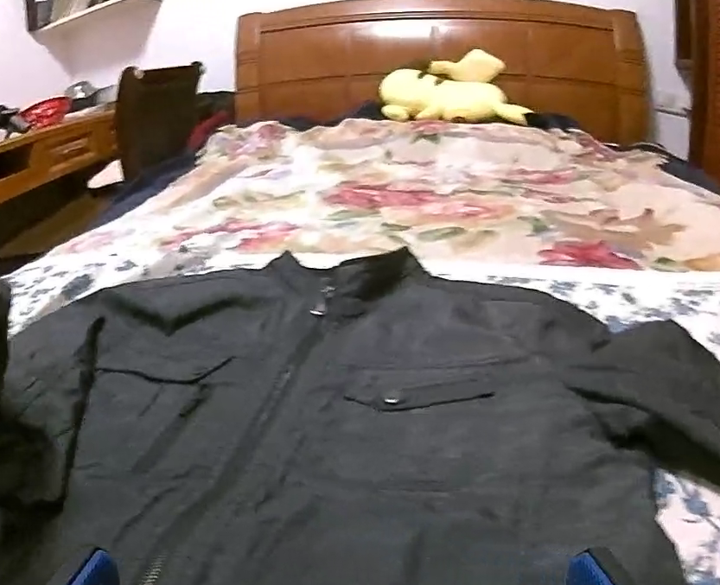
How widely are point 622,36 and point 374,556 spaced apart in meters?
1.850

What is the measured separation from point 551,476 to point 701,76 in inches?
57.33

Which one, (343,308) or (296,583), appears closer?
(296,583)

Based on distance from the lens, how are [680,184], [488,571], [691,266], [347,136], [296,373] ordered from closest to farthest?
1. [488,571]
2. [296,373]
3. [691,266]
4. [680,184]
5. [347,136]

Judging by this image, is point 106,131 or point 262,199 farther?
point 106,131

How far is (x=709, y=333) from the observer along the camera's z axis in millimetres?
454

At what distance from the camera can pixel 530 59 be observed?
1596 mm

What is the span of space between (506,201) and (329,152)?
58.9 cm

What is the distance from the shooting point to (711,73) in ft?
3.845

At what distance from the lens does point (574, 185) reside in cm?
104.9

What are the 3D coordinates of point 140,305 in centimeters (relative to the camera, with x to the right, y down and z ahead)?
(-21.9, 0.7, 51.8)

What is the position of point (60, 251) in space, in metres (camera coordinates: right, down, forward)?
(-0.530, -0.094, 0.875)

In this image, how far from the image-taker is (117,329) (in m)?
0.487

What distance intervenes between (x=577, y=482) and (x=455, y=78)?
5.012 feet

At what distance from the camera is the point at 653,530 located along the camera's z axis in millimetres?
235

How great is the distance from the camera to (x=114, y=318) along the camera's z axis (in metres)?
0.504

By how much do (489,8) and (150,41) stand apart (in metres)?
1.262

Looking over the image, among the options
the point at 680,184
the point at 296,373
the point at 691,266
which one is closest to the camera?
the point at 296,373

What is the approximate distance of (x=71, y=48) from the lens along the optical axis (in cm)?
193.1

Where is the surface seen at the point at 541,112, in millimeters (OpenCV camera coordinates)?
(571, -591, 1614)

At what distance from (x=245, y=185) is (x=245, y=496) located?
971mm

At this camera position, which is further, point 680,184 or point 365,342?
point 680,184

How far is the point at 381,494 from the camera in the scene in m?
0.280
